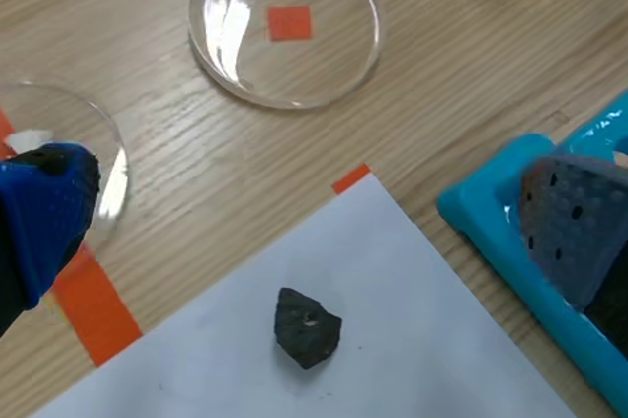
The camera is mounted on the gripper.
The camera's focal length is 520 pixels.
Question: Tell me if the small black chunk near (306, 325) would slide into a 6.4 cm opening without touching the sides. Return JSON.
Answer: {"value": true}

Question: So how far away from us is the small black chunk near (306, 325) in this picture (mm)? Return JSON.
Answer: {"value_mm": 183}

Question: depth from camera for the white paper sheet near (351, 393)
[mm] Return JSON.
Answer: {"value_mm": 192}

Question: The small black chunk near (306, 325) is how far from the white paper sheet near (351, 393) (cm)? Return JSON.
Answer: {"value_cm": 3.5}

